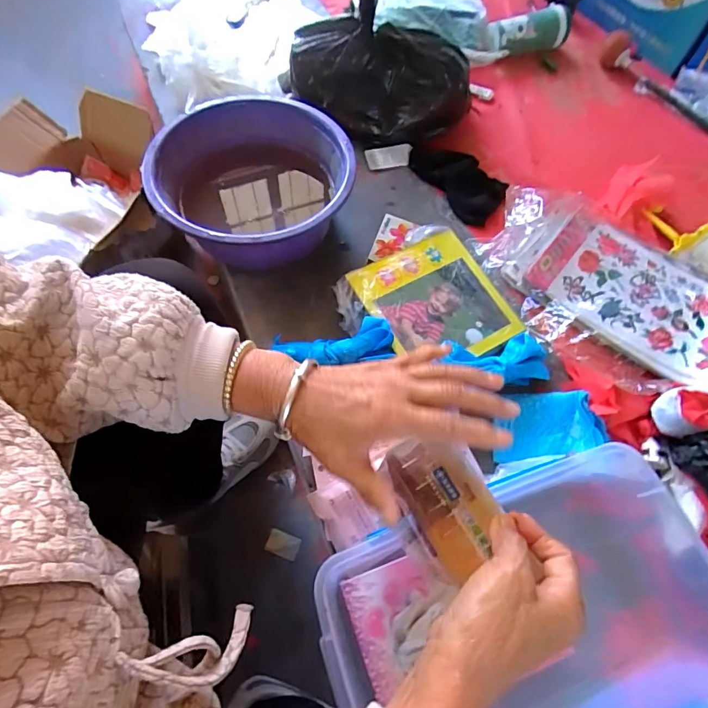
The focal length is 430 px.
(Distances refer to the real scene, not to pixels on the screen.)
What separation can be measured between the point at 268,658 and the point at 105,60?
52.01 inches

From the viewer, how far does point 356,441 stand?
0.902 ft

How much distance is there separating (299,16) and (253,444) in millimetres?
989

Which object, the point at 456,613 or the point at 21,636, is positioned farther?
the point at 456,613

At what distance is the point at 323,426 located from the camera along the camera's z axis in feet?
0.919

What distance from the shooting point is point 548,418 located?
57.3 cm

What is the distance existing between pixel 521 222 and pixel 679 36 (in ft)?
2.928

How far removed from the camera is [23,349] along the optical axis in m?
0.260

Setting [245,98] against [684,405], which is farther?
[245,98]

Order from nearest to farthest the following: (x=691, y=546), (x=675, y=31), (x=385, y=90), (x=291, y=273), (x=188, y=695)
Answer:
(x=188, y=695) < (x=691, y=546) < (x=291, y=273) < (x=385, y=90) < (x=675, y=31)

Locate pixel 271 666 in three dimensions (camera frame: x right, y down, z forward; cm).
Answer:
(-11.1, 42.2, 57.0)

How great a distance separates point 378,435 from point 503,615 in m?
0.118

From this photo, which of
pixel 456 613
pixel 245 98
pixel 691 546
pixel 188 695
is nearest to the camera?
pixel 456 613

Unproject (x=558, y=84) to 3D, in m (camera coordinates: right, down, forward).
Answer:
(0.476, -0.624, 1.026)

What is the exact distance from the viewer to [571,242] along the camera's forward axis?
2.241 feet

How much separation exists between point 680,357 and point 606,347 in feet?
0.368

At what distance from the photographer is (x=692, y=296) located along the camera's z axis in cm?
65.2

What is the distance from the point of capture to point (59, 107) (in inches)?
47.42

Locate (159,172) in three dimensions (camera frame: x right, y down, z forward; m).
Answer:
(-0.274, -0.254, 0.626)

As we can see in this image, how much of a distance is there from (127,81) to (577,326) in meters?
1.132

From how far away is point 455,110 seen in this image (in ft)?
2.633

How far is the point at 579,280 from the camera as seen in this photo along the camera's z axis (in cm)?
66.1

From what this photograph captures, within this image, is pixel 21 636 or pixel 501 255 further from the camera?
pixel 501 255
